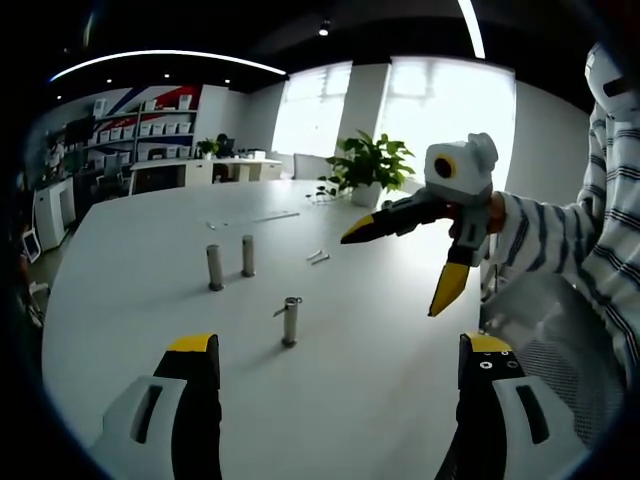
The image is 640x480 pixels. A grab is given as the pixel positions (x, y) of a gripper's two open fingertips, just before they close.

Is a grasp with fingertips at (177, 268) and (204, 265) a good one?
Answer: No

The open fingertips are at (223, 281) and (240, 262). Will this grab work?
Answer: No

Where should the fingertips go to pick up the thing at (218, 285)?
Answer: [[200, 268], [228, 265]]

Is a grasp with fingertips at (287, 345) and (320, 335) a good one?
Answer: No

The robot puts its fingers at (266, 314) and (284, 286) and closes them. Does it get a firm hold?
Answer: No

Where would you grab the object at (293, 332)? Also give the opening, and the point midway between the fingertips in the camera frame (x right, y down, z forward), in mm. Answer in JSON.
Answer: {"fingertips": [[274, 326], [304, 316]], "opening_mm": 37, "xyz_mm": [-49, 80, 209]}

